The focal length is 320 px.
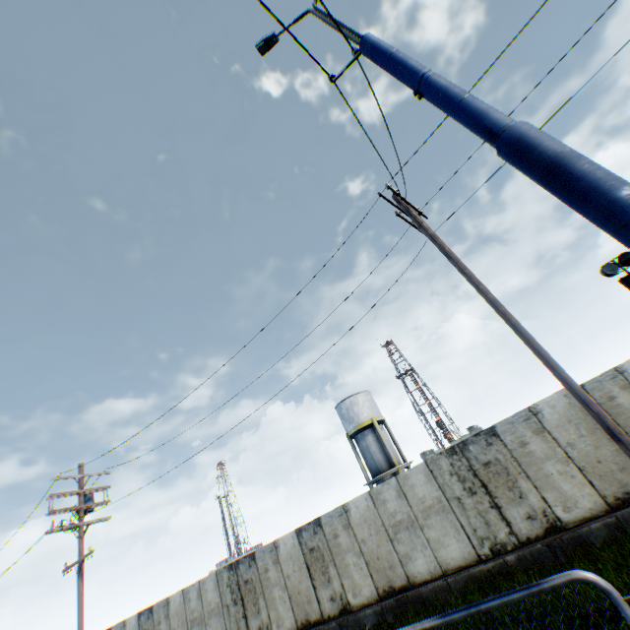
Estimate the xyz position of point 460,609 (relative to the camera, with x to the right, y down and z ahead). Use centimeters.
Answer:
(121, 246, 263)

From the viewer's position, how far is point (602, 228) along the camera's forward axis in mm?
2227

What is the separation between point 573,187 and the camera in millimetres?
2285

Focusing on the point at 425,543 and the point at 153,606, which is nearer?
the point at 425,543

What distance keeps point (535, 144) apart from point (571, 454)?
32.3ft

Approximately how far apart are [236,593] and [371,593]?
250 inches

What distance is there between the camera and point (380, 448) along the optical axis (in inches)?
1159

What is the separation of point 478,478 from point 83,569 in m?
15.3

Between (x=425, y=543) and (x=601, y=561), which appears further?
(x=425, y=543)

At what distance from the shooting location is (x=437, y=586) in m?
9.59

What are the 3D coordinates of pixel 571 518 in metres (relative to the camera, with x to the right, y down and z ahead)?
(6.88, 5.45, 8.45)

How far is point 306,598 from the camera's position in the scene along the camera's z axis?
1164cm

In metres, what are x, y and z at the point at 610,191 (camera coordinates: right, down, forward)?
(2.00, -0.83, 2.13)

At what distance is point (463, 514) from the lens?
9773mm

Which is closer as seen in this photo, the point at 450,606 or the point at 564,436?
the point at 450,606

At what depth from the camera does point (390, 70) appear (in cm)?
375

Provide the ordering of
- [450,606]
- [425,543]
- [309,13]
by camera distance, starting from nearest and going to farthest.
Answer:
[309,13], [450,606], [425,543]

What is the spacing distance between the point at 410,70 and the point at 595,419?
6.33 m

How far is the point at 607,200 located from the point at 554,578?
110 inches

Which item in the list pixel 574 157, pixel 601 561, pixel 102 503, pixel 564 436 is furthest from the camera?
pixel 102 503

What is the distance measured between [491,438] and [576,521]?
2.62 m

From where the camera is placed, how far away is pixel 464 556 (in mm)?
9477

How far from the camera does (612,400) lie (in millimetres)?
11039
